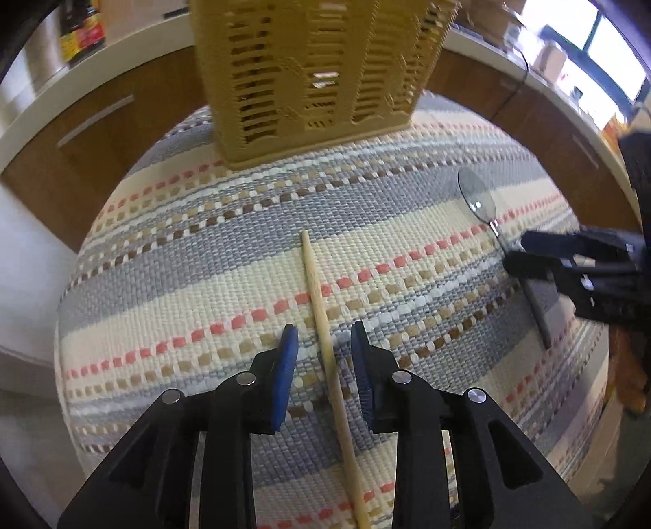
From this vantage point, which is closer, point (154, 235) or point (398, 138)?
point (154, 235)

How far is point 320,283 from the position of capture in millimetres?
143

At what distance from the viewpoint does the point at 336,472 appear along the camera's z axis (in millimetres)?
103

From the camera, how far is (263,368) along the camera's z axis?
3.38 inches

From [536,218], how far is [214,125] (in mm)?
313

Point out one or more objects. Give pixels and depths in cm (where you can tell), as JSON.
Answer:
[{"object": "striped woven mat", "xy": [204, 252], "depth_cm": 14.3}, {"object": "tan slotted plastic utensil basket", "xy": [317, 73], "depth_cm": 12.7}, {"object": "clear plastic spoon", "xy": [478, 200]}, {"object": "wooden chopstick", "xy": [322, 322], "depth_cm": 13.4}]

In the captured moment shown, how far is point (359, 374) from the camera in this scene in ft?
0.311

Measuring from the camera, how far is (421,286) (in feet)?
0.488

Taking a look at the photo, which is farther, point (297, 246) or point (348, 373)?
point (297, 246)

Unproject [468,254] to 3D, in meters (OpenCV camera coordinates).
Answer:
(0.104, -0.011, 0.162)

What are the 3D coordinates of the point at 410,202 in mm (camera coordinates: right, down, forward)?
(63, -51, 175)

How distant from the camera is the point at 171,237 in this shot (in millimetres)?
144

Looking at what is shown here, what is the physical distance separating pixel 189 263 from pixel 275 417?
112mm

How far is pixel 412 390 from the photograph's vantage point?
71 millimetres

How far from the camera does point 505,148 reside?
0.774ft

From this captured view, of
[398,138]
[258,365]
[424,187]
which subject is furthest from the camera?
[398,138]

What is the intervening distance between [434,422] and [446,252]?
0.130 meters

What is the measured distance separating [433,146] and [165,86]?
0.344 metres
